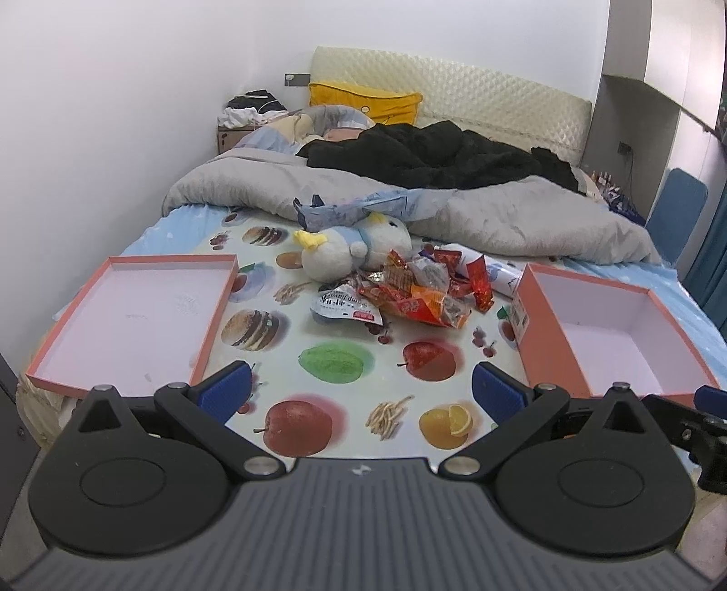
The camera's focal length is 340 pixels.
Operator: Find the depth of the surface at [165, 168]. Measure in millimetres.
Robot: roughly 1300 mm
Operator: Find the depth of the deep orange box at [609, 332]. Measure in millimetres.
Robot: roughly 589 mm
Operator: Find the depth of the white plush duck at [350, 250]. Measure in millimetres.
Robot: roughly 592 mm
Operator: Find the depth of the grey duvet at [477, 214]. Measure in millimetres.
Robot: roughly 812 mm
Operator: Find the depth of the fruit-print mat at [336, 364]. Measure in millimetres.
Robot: roughly 478 mm
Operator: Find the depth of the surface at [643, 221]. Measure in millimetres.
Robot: roughly 1578 mm
